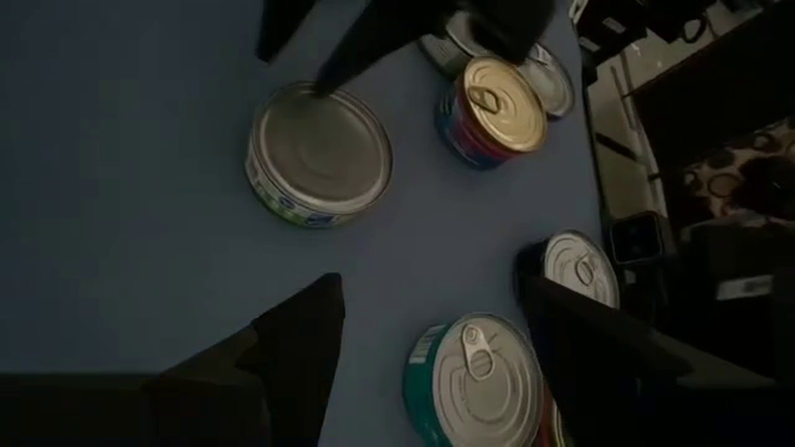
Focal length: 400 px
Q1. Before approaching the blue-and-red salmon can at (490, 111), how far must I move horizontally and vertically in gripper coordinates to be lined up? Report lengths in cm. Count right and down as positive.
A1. +5.7, -3.4

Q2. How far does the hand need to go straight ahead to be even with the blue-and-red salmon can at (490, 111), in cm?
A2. 21.8

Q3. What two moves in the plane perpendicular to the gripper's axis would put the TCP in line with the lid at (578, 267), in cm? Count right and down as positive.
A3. +12.7, +8.0

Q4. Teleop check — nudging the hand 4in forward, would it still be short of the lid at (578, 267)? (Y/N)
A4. Y.

